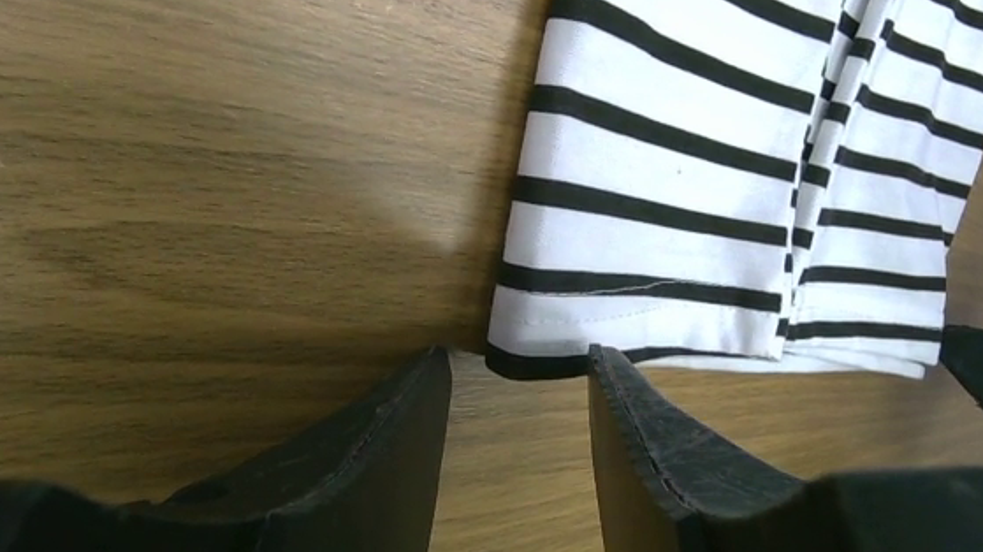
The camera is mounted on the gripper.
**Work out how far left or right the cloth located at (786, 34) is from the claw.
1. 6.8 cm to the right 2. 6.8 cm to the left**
1. 6.8 cm to the right

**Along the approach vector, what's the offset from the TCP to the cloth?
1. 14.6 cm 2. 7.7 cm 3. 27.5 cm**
2. 7.7 cm

